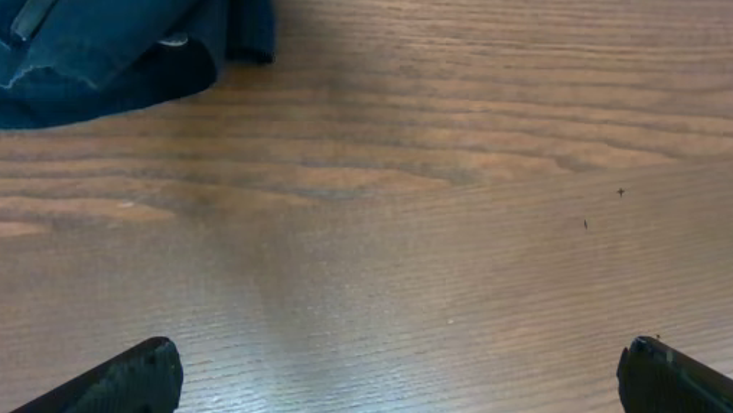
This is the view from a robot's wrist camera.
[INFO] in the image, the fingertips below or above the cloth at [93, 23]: below
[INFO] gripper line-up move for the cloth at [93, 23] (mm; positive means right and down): [-120, -53]
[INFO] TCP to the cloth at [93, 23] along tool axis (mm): 121
